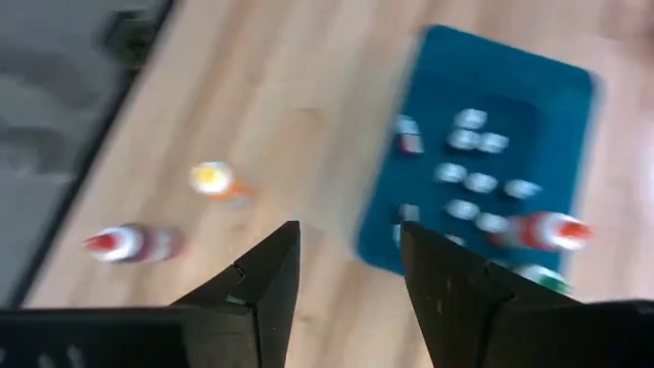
Along the tool's pointing axis, how far past the tip is the blue tray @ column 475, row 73? Answer in centimetres.
Answer: 30.9 cm
what's the in-plane offset to the blue tray from the tool tip's line
Answer in centimetres.
Answer: 16.5 cm to the right, 4.1 cm up
distance from fingertips to the red-capped food coloring bottle @ column 128, row 243? Answer in centimetres.
Answer: 23.6 cm
